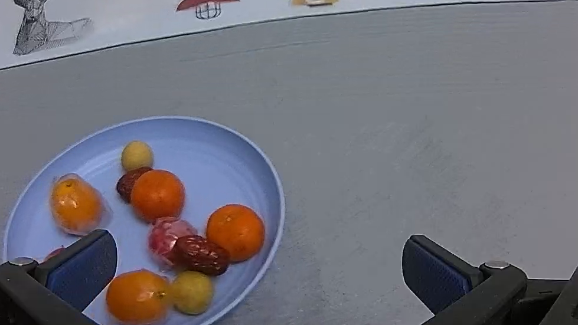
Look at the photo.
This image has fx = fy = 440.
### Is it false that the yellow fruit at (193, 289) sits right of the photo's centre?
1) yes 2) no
1)

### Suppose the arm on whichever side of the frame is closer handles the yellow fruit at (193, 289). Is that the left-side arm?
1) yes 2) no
1)

